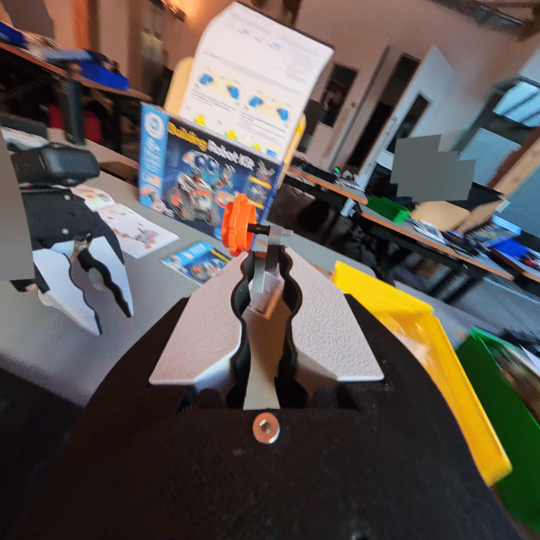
closer to viewer the spot at (343,130) vs the spot at (4,371): The spot at (4,371)
camera-to-spot at (519,316) distance: 10.0 ft
the spot at (519,316) → the spot at (343,130) length: 12.2 ft
the spot at (128,44) distance from lens: 16.3 ft
camera-to-spot at (110,14) distance: 14.8 ft
estimated depth of the spot at (115,371): 0.2 ft
